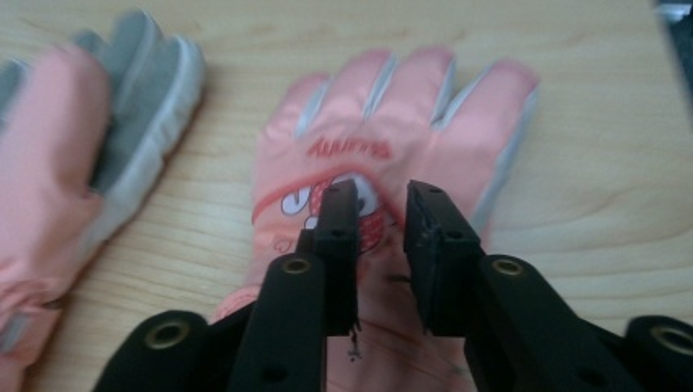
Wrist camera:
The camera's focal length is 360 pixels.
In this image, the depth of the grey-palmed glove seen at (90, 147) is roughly 15 cm.
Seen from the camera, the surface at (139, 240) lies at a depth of 17 cm.
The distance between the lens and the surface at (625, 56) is 19 cm.
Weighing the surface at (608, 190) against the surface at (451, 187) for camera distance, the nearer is the surface at (451, 187).
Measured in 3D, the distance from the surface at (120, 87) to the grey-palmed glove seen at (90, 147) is 4 cm.
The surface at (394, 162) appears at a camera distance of 14 cm.
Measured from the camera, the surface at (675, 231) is 15 cm away.
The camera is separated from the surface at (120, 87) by 17 cm.
